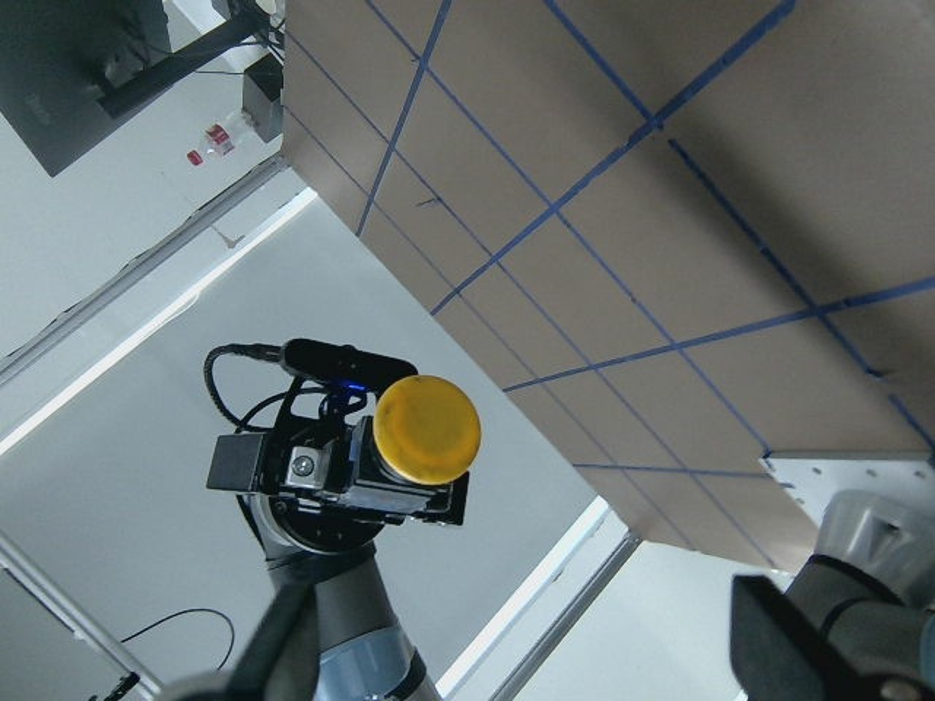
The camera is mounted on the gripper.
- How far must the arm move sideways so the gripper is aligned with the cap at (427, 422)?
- Left by 3.1 centimeters.
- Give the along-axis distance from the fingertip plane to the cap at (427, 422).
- 14.3 centimeters.
